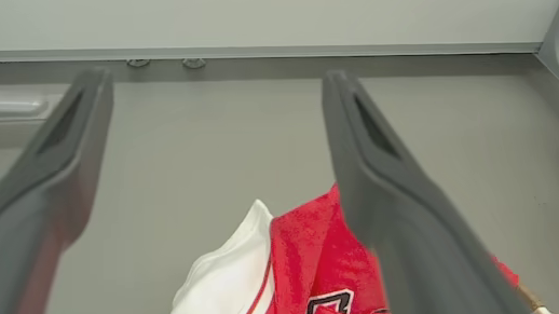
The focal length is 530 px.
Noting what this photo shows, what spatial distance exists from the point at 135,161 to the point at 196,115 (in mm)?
123

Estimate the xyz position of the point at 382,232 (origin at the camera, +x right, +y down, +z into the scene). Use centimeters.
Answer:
(1.5, 1.1, 8.6)

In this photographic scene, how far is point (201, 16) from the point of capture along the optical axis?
0.733 m

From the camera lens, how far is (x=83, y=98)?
0.302ft

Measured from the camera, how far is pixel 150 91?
32.02 inches

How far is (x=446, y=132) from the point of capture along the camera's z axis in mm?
827

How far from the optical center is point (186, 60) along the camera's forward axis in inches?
33.93

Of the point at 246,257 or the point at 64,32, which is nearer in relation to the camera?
the point at 246,257

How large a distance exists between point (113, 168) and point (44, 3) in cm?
24.9

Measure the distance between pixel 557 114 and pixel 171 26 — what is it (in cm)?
61.3

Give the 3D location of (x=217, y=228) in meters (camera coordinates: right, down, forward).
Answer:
(-0.075, 0.085, 0.661)

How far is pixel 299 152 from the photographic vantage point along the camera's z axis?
2.503 ft

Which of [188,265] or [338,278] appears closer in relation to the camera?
[338,278]

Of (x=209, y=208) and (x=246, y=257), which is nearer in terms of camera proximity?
(x=246, y=257)

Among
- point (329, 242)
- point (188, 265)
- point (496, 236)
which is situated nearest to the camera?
point (329, 242)

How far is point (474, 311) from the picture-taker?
0.226 feet

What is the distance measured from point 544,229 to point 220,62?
1.684 feet

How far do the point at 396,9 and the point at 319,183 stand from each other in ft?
0.938

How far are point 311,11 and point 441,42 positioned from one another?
0.225 metres

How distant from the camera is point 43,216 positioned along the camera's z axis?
0.241 feet

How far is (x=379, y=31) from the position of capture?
2.656 ft

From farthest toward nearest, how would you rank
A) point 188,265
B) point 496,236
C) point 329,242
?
point 496,236 > point 188,265 > point 329,242

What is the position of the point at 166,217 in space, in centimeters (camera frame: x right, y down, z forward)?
(-13.9, 7.4, 66.3)
